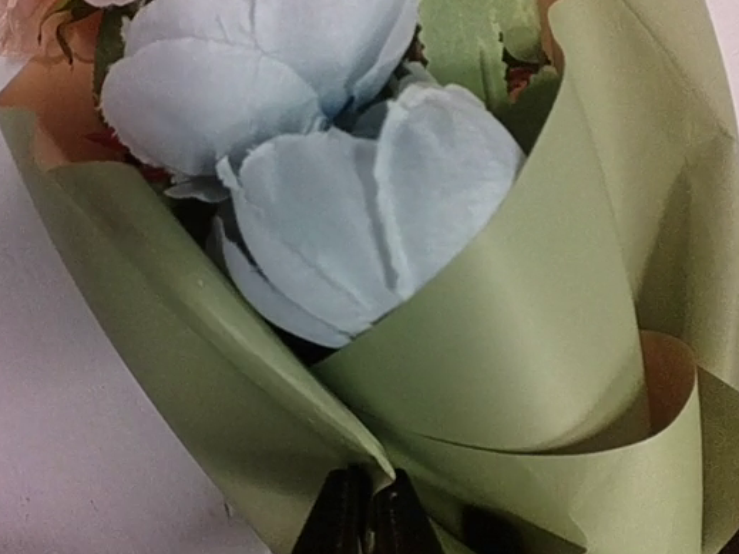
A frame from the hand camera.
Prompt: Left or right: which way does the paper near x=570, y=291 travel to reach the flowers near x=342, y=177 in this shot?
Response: Left.

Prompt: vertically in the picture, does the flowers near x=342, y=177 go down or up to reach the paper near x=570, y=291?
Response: Down.

